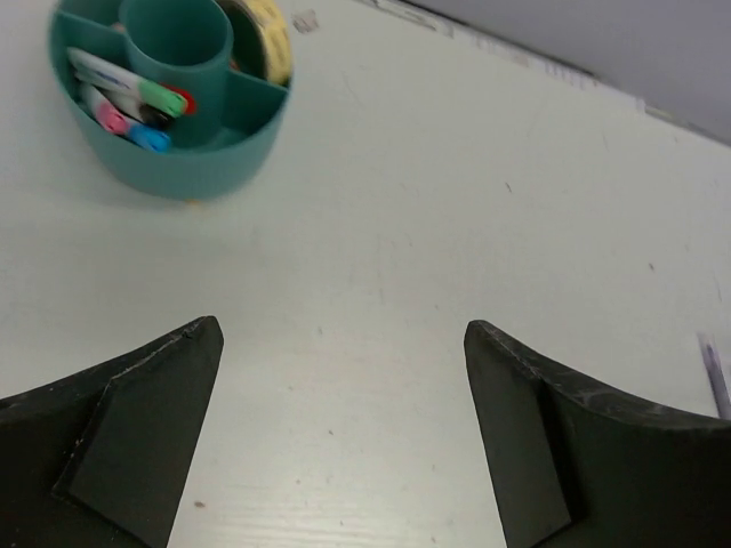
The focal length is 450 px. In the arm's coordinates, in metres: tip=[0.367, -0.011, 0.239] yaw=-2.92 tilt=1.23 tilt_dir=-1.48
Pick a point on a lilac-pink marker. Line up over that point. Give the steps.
Lilac-pink marker: at (103, 109)
Spot straight below the gripper: (252, 383)
Error right in the picture ≈ -0.113 m
Error up in the picture ≈ 0.148 m
Picture right, in the arm's axes = (cos(yaw), sin(yaw)) = (cos(-2.92), sin(-2.92)) = (-0.976, -0.220)
Picture up, in the arm's axes = (-sin(yaw), cos(yaw)) = (0.220, -0.976)
Move = error right × picture right + error up × picture up = -0.113 × (-0.976, -0.220) + 0.148 × (0.220, -0.976) = (0.143, -0.120) m
Target = tip + move = (0.367, -0.011) + (0.143, -0.120) = (0.510, -0.131) m
Length of the move = √(0.143² + (-0.120)²) = 0.187 m
Lined up before moving (within 0.02 m)? 0.187 ≥ 0.02, so no
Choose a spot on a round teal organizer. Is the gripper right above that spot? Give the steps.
Round teal organizer: at (176, 42)
Spot straight below the gripper: (252, 383)
Error right in the picture ≈ -0.082 m
Error up in the picture ≈ 0.223 m
Picture right, in the arm's axes = (cos(yaw), sin(yaw)) = (cos(-2.92), sin(-2.92)) = (-0.976, -0.220)
Picture up, in the arm's axes = (-sin(yaw), cos(yaw)) = (0.220, -0.976)
Move = error right × picture right + error up × picture up = -0.082 × (-0.976, -0.220) + 0.223 × (0.220, -0.976) = (0.129, -0.200) m
Target = tip + move = (0.367, -0.011) + (0.129, -0.200) = (0.496, -0.211) m
Length of the move = √(0.129² + (-0.200)²) = 0.238 m
Lined up (within 0.02 m)? 0.238 ≥ 0.02, so no
